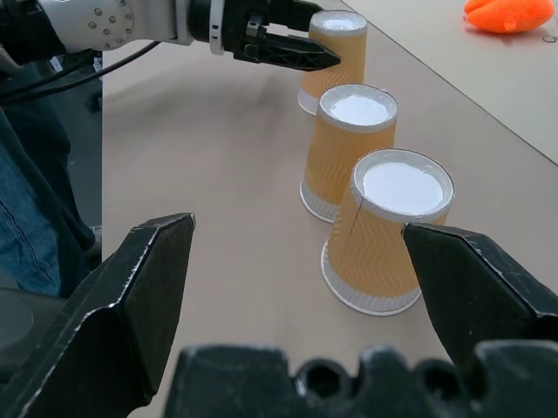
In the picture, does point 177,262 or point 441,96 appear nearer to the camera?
point 177,262

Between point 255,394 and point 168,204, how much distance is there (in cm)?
26.7

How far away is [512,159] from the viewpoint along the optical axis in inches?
13.11

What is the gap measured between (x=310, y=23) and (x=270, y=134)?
0.366ft

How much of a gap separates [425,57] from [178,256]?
19.50 inches

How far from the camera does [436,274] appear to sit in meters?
0.085

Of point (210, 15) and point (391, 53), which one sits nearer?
point (210, 15)

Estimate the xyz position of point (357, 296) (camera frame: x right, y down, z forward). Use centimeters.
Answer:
(5.4, 5.7, 22.2)

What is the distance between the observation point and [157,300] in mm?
71

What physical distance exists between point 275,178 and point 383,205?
0.159m

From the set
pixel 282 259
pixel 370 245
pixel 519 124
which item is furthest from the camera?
pixel 519 124

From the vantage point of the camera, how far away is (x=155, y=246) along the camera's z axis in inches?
2.81

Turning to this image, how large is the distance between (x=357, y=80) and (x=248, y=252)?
0.196m

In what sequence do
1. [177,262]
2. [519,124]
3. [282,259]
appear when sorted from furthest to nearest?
[519,124], [282,259], [177,262]

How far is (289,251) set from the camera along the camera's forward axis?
0.269 meters

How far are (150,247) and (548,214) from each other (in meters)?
0.339

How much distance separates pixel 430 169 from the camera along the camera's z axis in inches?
7.35

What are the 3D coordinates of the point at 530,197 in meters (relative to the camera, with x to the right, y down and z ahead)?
(0.227, -0.010, 0.303)

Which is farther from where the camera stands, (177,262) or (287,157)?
(287,157)

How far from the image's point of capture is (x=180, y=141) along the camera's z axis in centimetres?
35.1

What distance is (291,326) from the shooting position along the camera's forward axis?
22.7cm

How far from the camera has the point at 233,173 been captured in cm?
32.3

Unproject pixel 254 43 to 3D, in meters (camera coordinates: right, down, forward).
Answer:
(-0.018, -0.141, 0.294)
